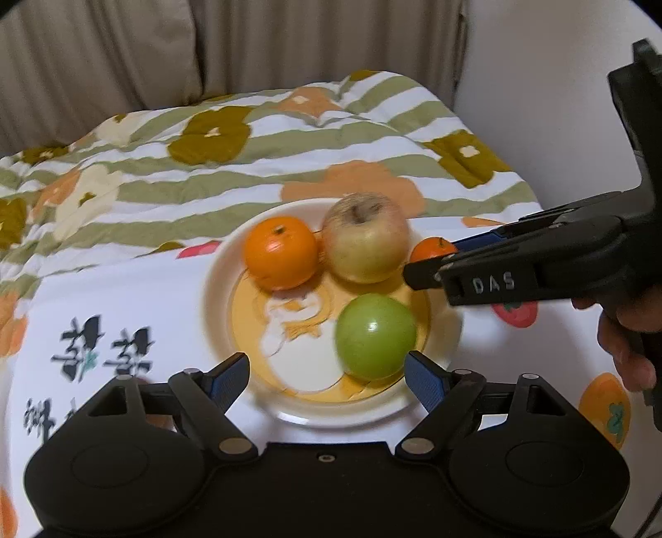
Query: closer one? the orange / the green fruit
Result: It looks like the green fruit is nearer.
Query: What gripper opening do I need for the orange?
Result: It's about 58 millimeters across.
